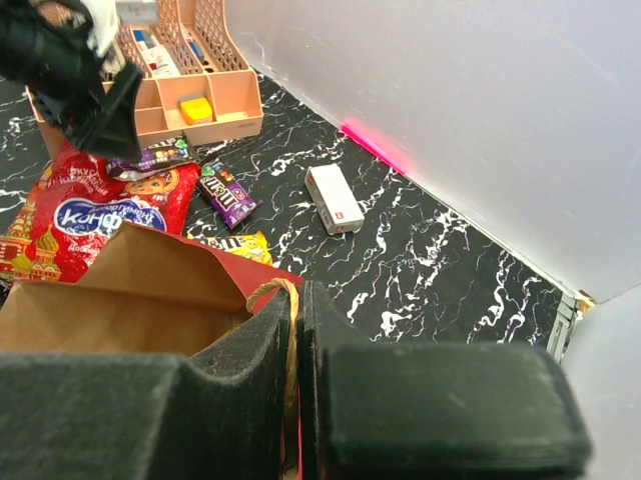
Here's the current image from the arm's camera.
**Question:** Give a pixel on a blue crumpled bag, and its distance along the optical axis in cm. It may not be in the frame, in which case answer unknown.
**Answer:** unknown

**Question:** Where in the image can you see a paper bag? It may not be in the frame, in which case answer unknown.
**Answer:** (131, 290)

